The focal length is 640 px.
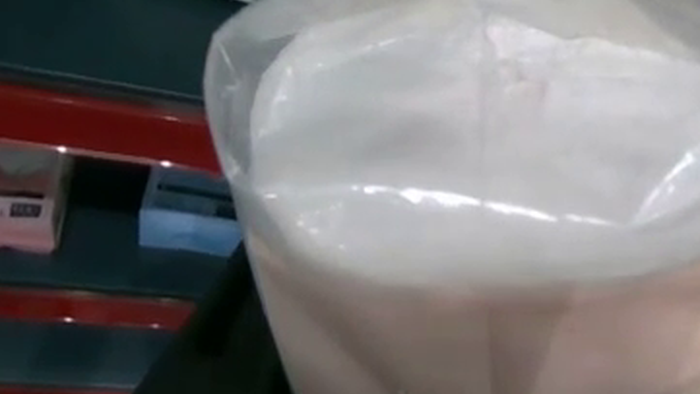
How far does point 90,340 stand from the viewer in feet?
3.683

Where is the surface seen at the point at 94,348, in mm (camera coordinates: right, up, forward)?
(-411, -248, 1126)

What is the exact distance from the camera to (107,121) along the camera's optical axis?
0.384m

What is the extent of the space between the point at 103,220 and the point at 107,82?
1.372ft

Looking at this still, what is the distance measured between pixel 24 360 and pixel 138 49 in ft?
2.913

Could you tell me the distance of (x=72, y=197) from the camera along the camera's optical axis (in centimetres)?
76.9

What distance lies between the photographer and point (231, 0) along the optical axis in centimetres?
41.8

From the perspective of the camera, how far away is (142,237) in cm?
75.4

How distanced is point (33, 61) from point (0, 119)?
38mm

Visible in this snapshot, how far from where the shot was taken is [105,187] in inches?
30.72

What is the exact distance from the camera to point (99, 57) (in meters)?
0.387

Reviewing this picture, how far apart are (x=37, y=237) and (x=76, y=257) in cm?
4.4

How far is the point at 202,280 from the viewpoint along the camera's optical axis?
758 millimetres

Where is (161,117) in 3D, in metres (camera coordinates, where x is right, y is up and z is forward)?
(-0.104, 0.045, 0.383)

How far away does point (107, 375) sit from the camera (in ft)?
3.689

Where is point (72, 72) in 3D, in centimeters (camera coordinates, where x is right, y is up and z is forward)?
(-15.0, 6.8, 38.0)

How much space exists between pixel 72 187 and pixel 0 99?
408mm
